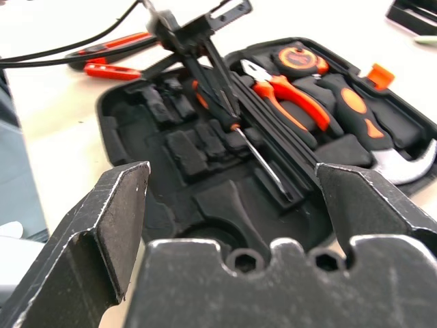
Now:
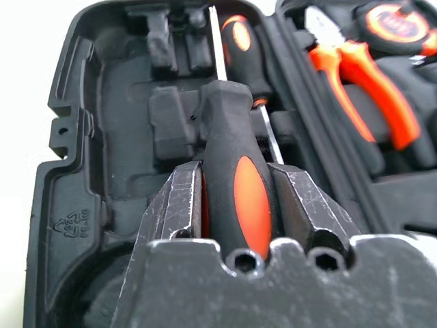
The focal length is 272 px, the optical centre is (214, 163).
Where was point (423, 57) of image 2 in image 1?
[319, 73]
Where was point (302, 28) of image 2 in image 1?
[244, 74]
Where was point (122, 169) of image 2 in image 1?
[165, 190]
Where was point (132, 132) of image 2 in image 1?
[161, 167]
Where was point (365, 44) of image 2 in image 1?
[283, 74]
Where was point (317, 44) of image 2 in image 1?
[256, 82]
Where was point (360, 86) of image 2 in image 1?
[289, 100]
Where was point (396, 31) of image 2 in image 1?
[299, 62]
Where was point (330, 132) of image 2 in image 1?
[282, 131]
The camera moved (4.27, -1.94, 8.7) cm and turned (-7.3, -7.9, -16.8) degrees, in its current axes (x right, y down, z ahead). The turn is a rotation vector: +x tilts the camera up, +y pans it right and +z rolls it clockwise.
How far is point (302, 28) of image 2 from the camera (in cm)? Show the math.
Same point in image 1: (244, 74)
Lens distortion: small
Corrected for the turn = (244, 74) rotated by (7.3, 7.9, 16.8) degrees = (317, 50)
Parallax in y = 50 - 28 = 22 px
Pixels from centre = 50 - 163 = -113 px
Depth = (focal length * move down - pixels from centre * move ahead) / parallax = (272 * (-1.94) - (-113) * 8.7) / 22 = (-527.68 - (-983.1)) / 22 = 455.42 / 22 = 20.7 cm
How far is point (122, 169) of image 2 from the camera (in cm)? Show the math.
Same point in image 1: (165, 190)
Lens distortion: small
Corrected for the turn = (165, 190) rotated by (7.3, 7.9, 16.8) degrees = (202, 146)
Parallax in x = 202 - 122 = 80 px
Pixels from centre = 202 - 214 = -12 px
Depth = (focal length * move right - pixels from centre * move ahead) / parallax = (272 * 4.27 - (-12) * 8.7) / 80 = (1161.44 - (-104.4)) / 80 = 1265.84 / 80 = 15.8 cm
